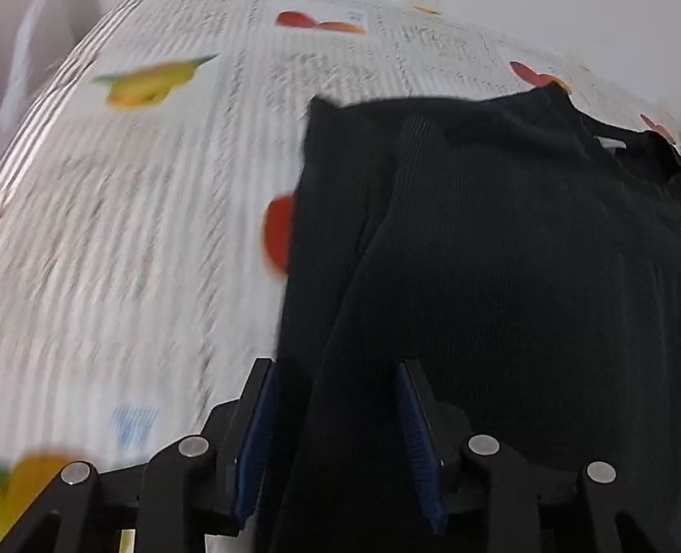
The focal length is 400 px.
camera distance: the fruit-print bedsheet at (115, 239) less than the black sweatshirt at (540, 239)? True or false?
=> true
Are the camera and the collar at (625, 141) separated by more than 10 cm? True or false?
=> true
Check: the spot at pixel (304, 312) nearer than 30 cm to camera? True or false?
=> true
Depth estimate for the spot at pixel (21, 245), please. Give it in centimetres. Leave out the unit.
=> 14.1
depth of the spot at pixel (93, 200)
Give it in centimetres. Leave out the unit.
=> 16.1
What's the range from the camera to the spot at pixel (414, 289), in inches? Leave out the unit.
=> 6.1
